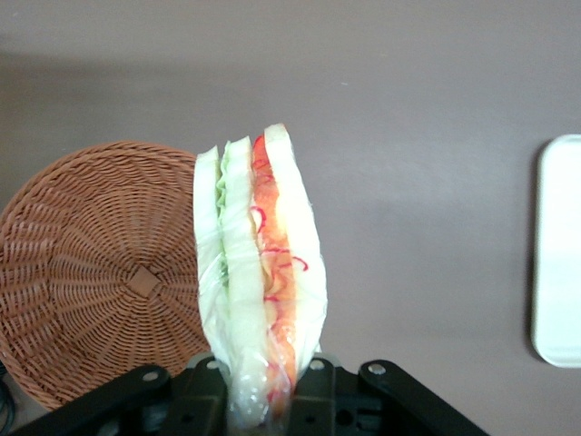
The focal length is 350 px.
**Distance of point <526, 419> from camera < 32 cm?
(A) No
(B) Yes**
A

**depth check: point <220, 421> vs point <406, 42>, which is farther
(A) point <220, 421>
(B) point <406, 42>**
B

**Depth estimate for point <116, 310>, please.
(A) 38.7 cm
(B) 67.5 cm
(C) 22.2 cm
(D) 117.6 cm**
A

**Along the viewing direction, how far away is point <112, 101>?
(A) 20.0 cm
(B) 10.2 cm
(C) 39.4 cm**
C

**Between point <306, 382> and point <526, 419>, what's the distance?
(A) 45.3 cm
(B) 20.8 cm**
A

